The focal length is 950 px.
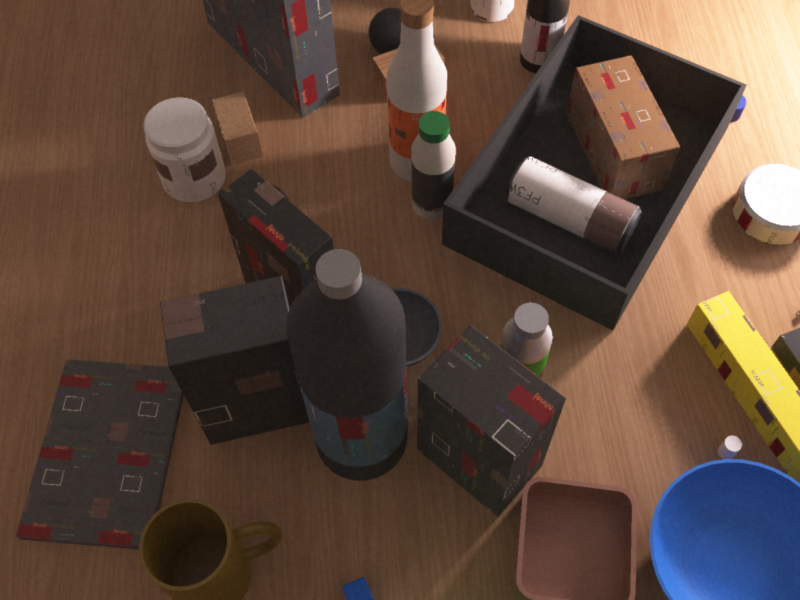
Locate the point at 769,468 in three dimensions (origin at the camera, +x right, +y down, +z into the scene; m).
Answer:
(0.326, 0.149, 0.834)

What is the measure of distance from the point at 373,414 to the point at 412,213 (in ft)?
1.097

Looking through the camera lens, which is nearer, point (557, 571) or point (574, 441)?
point (557, 571)

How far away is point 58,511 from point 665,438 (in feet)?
1.859

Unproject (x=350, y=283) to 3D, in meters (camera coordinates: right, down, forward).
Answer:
(-0.033, -0.011, 0.623)

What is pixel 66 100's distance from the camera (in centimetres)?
110.9

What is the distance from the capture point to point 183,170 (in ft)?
3.211

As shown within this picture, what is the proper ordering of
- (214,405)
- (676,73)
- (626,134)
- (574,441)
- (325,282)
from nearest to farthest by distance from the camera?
(325,282)
(214,405)
(574,441)
(626,134)
(676,73)

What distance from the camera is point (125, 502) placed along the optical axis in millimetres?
863

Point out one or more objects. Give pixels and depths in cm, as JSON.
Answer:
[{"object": "mug", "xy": [199, 549], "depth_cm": 84.6}]

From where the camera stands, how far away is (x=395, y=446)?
843 millimetres

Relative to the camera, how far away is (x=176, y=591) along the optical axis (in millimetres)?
730

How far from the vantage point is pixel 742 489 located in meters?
0.852

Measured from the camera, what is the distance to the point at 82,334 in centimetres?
95.8

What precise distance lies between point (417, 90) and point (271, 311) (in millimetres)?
289

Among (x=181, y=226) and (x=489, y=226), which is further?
(x=181, y=226)

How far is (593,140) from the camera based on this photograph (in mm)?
1021

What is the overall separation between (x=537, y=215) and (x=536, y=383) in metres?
0.296
